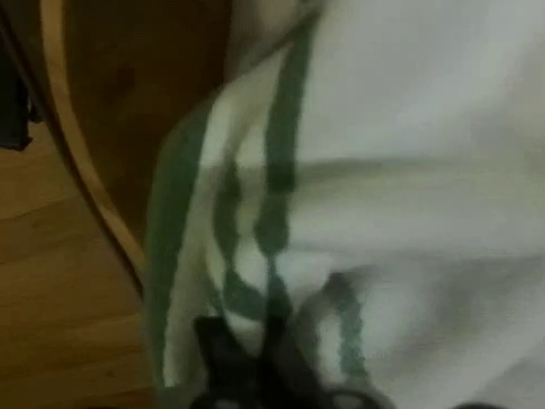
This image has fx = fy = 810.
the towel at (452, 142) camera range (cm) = 16.8
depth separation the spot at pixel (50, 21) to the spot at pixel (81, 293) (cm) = 78.4
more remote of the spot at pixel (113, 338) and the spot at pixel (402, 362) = spot at pixel (113, 338)
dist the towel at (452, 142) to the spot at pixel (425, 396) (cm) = 4.9
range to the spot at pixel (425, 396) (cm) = 16.4
